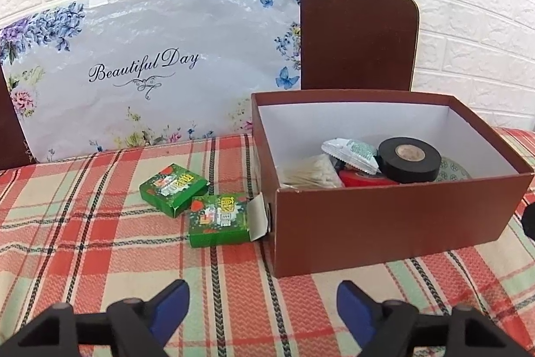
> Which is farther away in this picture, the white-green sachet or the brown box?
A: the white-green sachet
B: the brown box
A
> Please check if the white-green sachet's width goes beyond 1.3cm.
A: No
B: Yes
B
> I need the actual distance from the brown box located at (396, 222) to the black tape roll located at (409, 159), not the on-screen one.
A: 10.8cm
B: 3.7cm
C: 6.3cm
A
